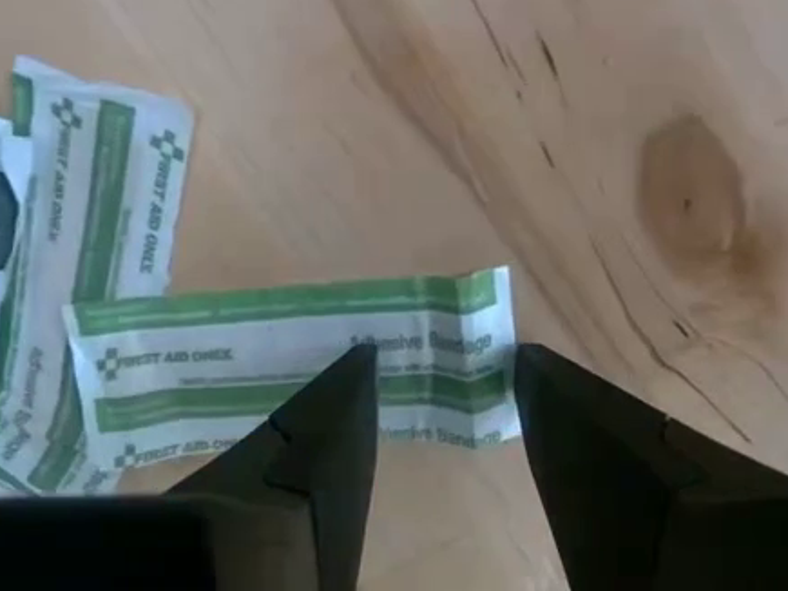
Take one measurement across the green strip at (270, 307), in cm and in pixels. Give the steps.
True size ≈ 8.0 cm
Edge pixels: (81, 322), (494, 290)
Size in the image = √((494 - 81)² + (322 - 290)²) = 414 px
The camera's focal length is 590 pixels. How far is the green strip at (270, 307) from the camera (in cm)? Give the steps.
Distance from the camera = focal length × true size / size in the image = 590 × 8.0 / 414 = 11.4 cm
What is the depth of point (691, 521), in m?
0.054
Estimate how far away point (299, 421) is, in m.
0.074
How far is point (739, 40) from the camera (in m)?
0.091
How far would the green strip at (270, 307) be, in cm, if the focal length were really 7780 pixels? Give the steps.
Distance from the camera = focal length × true size / size in the image = 7780 × 8.0 / 414 = 150.3 cm
